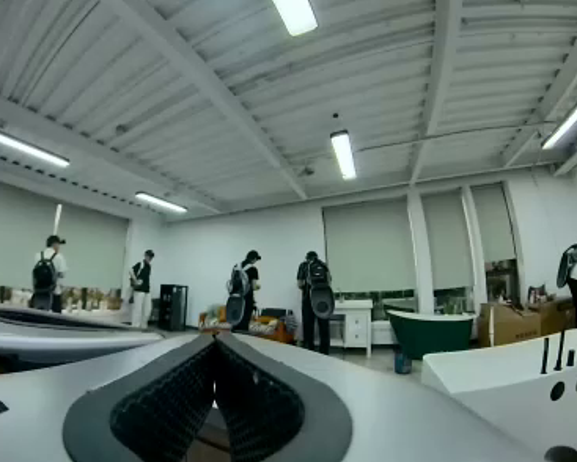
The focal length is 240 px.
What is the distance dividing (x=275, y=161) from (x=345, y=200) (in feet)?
6.387

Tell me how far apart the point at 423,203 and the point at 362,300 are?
1.948m

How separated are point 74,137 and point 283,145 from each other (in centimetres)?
265.8

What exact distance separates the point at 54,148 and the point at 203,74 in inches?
104.02

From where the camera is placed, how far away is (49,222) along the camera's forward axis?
2.978m

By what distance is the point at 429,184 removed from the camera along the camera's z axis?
4.049 meters

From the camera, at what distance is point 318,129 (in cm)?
274.3

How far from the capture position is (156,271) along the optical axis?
5164 millimetres

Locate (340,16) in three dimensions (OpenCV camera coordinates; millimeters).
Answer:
(466, -1467, 1364)

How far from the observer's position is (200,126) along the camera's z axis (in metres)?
2.374

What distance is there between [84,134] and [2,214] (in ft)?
8.350

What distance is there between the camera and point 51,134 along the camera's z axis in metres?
1.659

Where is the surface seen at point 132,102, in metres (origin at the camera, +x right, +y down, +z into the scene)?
(-1.465, -1.298, 1.808)

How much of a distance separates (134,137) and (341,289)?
13.251 ft

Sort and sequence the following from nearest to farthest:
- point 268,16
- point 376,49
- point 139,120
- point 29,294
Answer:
point 268,16 → point 376,49 → point 139,120 → point 29,294

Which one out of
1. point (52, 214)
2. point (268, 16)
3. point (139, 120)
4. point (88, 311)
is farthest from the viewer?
point (88, 311)

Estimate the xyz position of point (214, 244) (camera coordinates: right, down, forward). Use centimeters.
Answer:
(-160.0, 30.7, 504.6)

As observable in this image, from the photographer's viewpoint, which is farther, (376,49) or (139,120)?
(139,120)

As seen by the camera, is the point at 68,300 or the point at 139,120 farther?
the point at 68,300

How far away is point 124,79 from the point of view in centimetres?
151.3

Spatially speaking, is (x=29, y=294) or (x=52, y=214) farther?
(x=52, y=214)

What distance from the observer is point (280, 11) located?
3.395ft

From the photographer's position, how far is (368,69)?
6.197 ft
